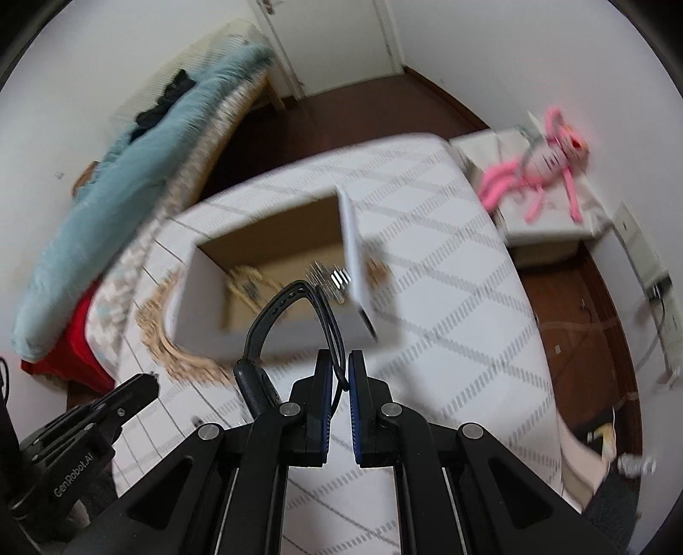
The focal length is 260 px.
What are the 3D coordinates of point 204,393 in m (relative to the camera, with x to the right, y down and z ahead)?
(-0.149, 0.114, 0.249)

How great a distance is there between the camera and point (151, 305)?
0.352 metres

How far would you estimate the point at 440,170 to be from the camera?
30.0 cm

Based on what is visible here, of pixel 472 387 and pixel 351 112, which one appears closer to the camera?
pixel 472 387

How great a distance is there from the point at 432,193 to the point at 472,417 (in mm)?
244

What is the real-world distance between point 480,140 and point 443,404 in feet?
2.636

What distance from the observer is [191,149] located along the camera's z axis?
0.655 meters

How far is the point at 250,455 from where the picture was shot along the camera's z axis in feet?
0.171

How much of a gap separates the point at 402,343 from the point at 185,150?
31.33 inches

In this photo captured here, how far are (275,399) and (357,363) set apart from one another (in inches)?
1.53

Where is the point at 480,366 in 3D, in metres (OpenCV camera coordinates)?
(0.116, 0.062, 0.187)

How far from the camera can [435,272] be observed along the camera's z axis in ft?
0.785

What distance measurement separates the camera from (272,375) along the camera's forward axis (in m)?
0.238

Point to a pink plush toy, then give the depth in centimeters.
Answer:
(542, 167), 47.8 centimeters

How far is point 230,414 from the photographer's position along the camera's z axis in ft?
0.753

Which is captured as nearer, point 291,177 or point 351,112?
point 291,177

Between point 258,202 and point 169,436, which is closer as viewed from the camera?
point 169,436

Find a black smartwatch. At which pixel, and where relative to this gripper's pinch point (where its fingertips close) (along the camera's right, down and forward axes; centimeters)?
[260,384], offset (-3.5, 0.4, -2.3)

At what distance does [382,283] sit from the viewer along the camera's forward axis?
25.1cm
